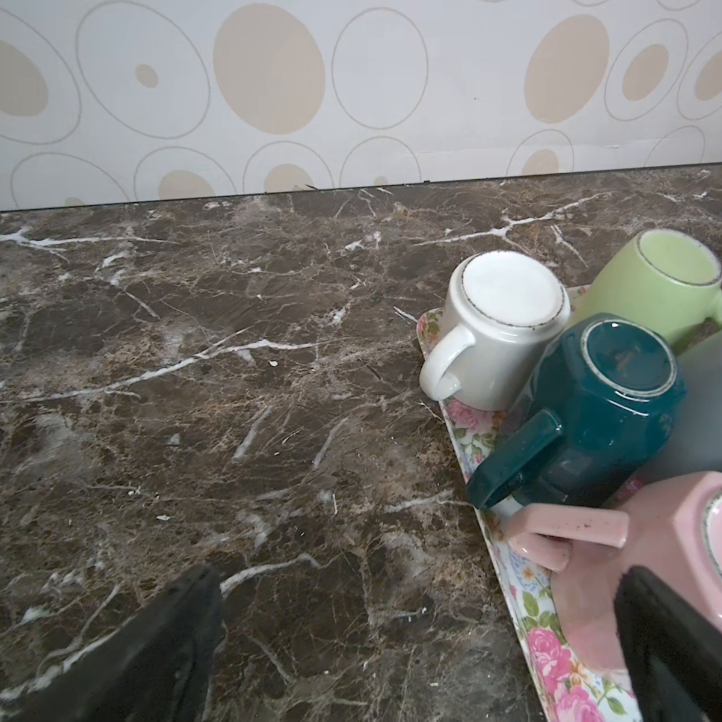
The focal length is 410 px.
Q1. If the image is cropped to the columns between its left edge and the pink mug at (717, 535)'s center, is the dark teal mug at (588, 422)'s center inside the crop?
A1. yes

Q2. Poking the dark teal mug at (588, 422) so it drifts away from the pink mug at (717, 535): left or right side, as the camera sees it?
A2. right

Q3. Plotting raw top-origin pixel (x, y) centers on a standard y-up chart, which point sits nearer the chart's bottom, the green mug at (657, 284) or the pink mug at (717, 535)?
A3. the green mug

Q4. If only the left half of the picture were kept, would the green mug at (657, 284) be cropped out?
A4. yes

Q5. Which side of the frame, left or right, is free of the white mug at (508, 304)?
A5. left

